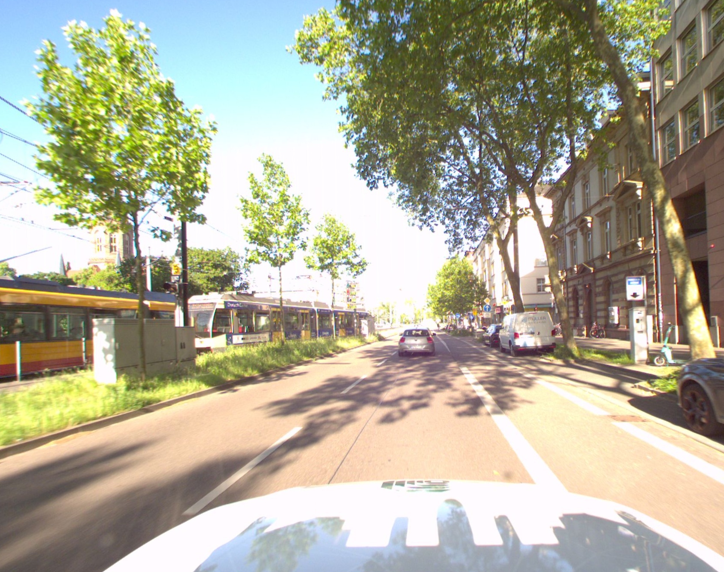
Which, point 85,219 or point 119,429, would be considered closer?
point 119,429

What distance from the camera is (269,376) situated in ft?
42.1

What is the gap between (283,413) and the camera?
7.40m

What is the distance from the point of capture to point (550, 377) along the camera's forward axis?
10707mm

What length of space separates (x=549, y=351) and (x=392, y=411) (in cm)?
1222

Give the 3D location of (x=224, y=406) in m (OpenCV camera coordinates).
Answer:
(-2.61, 2.33, 8.26)

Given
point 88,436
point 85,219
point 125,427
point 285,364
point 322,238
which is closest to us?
point 88,436

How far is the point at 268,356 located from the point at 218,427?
903cm

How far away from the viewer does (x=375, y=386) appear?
1010 cm

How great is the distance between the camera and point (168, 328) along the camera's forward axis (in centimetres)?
1310

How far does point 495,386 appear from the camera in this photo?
9392mm

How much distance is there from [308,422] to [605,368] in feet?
30.9

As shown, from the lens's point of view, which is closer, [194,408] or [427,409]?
[427,409]

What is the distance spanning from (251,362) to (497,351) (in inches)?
509

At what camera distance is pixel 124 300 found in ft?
65.8

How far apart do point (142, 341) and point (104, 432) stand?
595cm

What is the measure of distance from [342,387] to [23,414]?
5.66 m

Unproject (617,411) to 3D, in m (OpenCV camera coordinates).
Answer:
(4.32, 2.09, 6.44)

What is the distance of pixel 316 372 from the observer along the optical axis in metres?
13.6

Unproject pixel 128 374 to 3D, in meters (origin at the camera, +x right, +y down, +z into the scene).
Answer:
(-5.47, 2.13, 10.50)

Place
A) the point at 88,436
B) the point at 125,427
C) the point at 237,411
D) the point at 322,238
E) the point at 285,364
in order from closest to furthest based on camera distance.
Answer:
the point at 88,436
the point at 125,427
the point at 237,411
the point at 285,364
the point at 322,238

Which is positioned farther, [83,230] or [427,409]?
[83,230]

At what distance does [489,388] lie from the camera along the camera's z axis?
9259 mm
